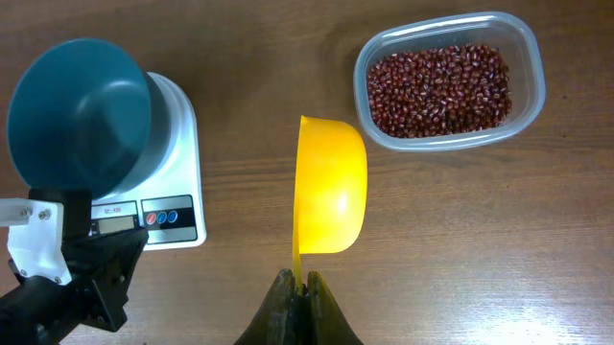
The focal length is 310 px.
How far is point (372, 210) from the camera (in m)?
0.36
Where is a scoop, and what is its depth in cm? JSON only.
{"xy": [331, 195], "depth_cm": 10.0}
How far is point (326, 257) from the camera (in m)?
0.36
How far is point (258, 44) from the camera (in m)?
0.40
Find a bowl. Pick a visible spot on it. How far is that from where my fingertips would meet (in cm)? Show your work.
Where the fingertips would meet: pixel (303, 286), depth ≈ 9.5 cm
Bowl: pixel (495, 29), depth ≈ 28.7 cm
Forward = object depth - fingertip depth = 28.7 - 9.5 = 19.2 cm
Right of the fingertips ≈ 17.8 cm
Down from the fingertips ≈ -16.8 cm
Distance = sqrt(forward^2 + right^2 + down^2) = sqrt(19.2^2 + 17.8^2 + (-16.8)^2) = 31.1 cm
